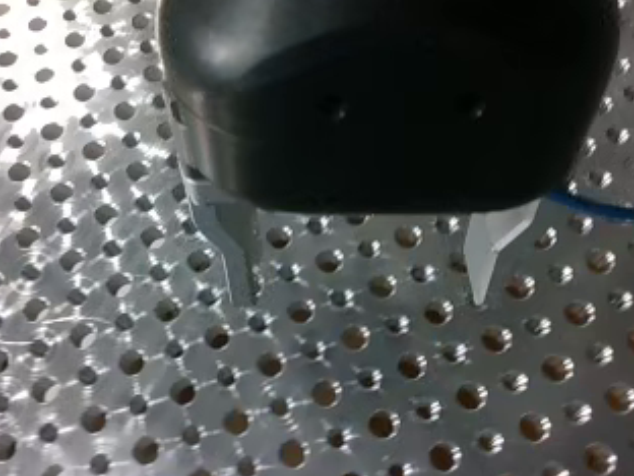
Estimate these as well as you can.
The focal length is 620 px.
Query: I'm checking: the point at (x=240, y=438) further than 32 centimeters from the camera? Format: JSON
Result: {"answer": false}
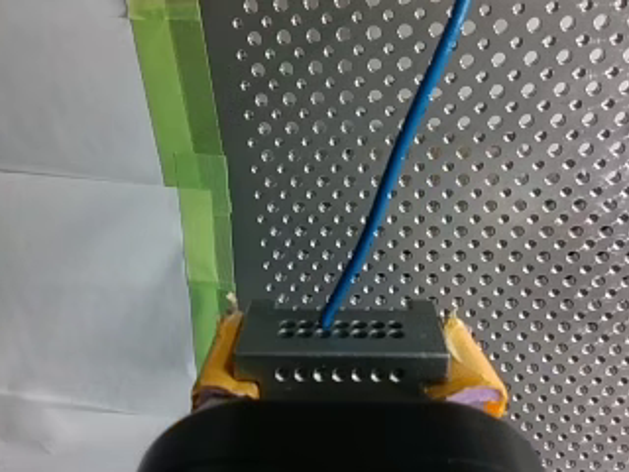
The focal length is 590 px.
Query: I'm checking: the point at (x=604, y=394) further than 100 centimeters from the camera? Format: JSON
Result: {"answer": false}
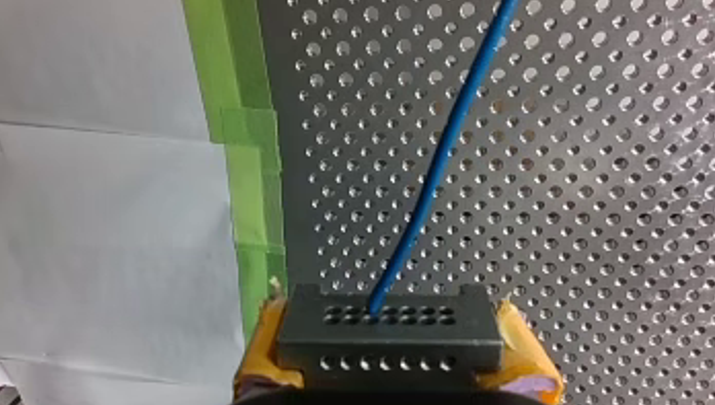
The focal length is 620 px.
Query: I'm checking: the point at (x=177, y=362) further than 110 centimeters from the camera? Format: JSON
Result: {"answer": false}
